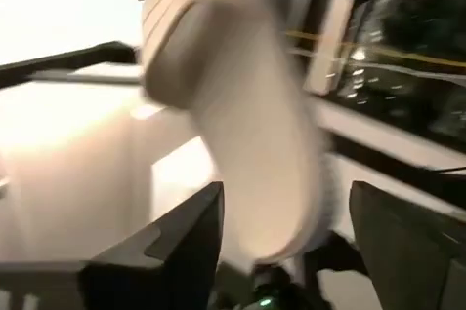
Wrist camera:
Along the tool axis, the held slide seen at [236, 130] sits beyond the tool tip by 9.4 cm.
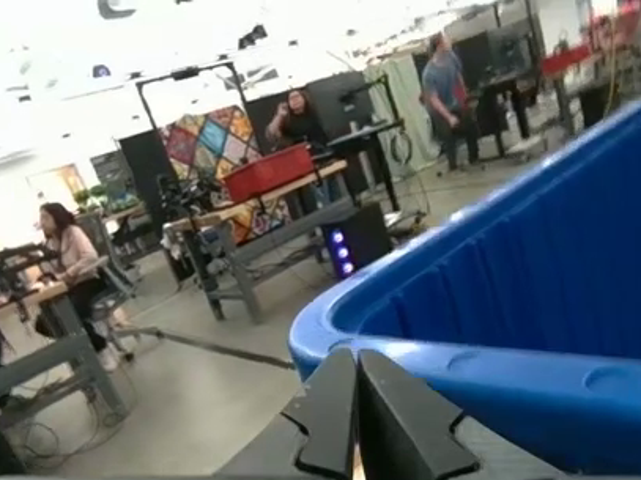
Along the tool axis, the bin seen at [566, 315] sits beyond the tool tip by 18.9 cm.
